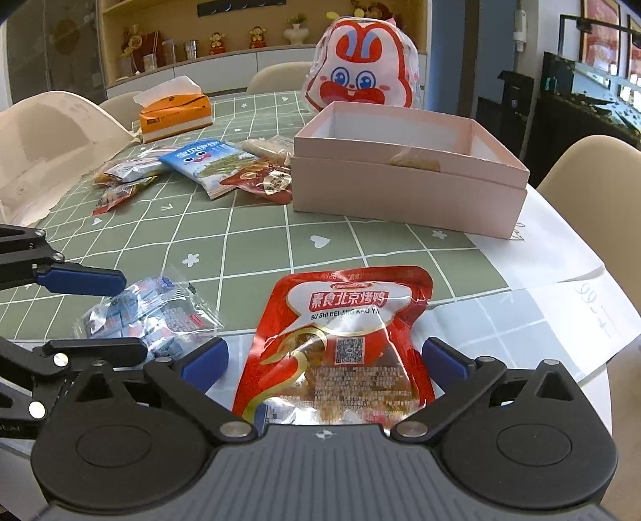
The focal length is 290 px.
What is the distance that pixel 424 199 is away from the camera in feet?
0.759

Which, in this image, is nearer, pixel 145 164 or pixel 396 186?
pixel 396 186

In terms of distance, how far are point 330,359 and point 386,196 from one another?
158 millimetres

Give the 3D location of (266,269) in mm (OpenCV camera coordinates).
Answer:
(-40, 0, 207)

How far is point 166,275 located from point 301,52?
140.1 centimetres

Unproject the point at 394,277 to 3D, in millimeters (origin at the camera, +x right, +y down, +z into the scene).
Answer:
(39, 4, 163)

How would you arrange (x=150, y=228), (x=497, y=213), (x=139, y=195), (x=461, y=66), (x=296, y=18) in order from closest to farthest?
(x=497, y=213)
(x=150, y=228)
(x=139, y=195)
(x=296, y=18)
(x=461, y=66)

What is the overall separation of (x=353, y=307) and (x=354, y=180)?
0.423ft

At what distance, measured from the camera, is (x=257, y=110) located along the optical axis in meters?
0.621

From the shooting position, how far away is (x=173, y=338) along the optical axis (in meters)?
0.149

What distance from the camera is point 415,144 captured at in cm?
37.7

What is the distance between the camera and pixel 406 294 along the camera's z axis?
0.152 meters

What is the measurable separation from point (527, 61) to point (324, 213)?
246.7 cm

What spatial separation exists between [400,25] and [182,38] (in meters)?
1.225

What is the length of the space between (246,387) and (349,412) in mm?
45

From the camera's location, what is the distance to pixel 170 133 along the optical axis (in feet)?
1.700

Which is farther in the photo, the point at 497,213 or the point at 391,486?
the point at 497,213

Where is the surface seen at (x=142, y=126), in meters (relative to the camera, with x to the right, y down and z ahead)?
(-0.372, -0.295, 0.479)

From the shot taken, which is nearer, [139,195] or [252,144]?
[139,195]

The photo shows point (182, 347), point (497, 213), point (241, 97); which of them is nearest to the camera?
point (182, 347)

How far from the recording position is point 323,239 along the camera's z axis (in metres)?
0.228

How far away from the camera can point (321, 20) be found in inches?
47.11

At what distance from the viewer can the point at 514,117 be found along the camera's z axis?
67.49 inches
